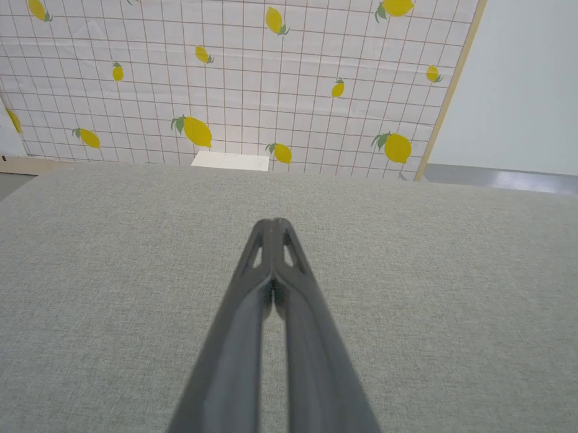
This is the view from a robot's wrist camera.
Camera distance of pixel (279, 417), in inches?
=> 6.9in.
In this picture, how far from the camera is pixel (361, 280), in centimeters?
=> 26.7cm.
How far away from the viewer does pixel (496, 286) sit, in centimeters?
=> 27.8cm.
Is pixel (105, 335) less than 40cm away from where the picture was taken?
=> Yes.
